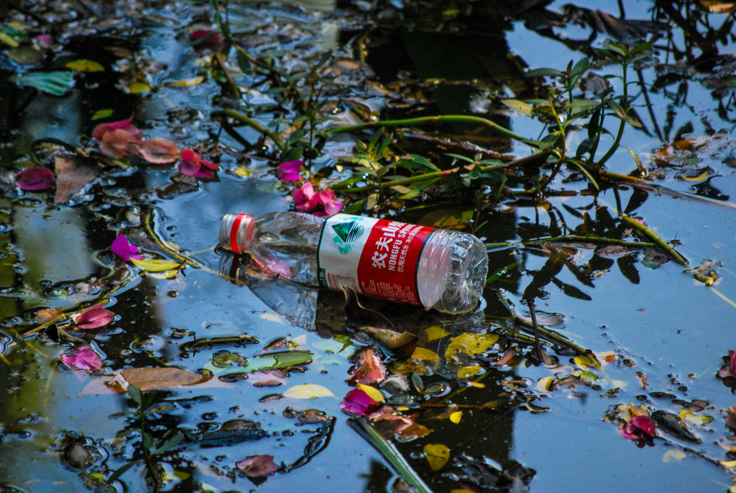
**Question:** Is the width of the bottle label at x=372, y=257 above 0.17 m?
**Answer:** No.

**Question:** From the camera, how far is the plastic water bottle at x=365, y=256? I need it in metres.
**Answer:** ~0.675 m.

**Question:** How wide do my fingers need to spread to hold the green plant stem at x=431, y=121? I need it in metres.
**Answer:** ~0.006 m.

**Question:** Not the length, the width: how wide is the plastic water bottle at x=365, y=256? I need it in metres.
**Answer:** ~0.059 m.

